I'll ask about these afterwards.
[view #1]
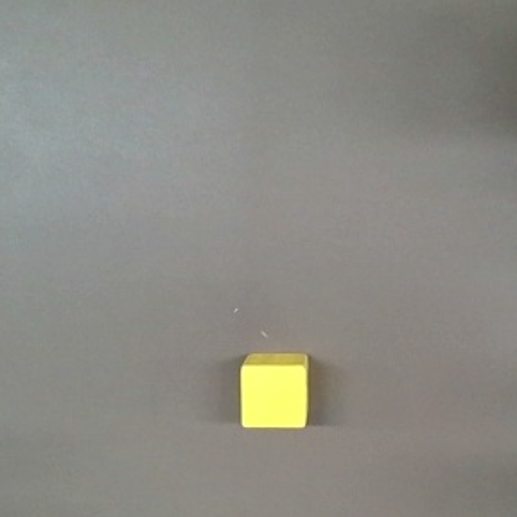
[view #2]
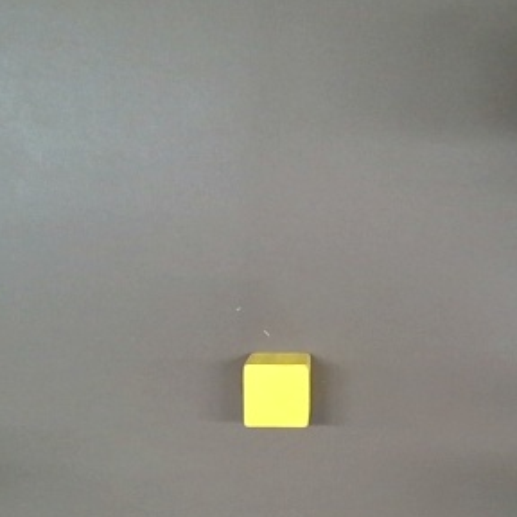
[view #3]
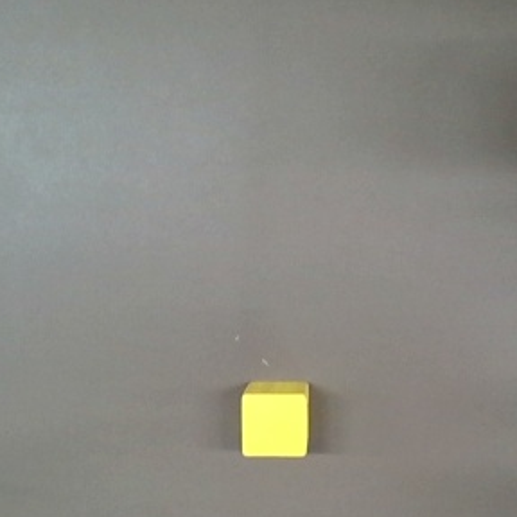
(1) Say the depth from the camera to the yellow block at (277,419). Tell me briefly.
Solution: Estimated at 531 mm.
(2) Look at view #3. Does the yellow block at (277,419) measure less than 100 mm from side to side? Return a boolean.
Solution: true
